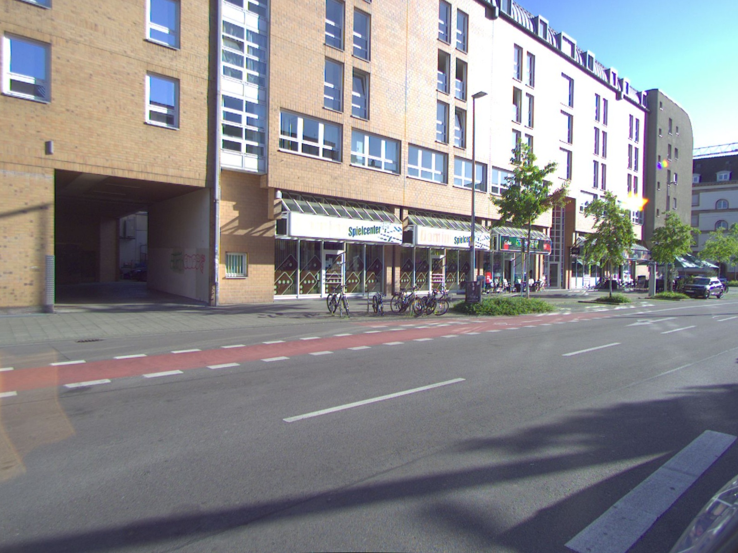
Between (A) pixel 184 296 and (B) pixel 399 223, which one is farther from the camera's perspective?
(B) pixel 399 223

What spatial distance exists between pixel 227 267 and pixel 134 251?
2195 cm

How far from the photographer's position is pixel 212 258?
56.5 feet

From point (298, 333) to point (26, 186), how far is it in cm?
947

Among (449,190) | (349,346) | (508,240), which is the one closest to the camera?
(349,346)

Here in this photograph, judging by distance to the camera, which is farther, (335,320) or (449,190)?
(449,190)

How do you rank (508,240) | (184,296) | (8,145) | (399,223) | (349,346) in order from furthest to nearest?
(508,240) > (399,223) > (184,296) > (8,145) > (349,346)

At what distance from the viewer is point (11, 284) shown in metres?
13.2

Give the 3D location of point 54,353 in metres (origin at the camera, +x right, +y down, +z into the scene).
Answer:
(-5.84, 1.38, 8.40)

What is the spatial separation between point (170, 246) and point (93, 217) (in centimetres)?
1189

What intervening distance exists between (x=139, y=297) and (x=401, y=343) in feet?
41.3

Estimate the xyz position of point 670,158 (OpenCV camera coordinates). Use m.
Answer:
(32.25, -12.18, 49.58)

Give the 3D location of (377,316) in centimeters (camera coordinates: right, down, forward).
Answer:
(31, 133, 1582)

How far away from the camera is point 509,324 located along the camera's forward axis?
14214mm

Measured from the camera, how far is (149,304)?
52.4ft

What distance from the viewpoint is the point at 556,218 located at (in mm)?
37297

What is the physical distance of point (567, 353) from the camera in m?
8.76

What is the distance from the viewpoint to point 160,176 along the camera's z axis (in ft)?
52.2

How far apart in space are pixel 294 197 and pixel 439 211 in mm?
9141

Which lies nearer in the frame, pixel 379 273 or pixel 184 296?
pixel 184 296

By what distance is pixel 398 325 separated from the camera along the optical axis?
13496 mm

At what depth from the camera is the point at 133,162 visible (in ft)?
50.2

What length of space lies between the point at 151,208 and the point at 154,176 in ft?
25.4
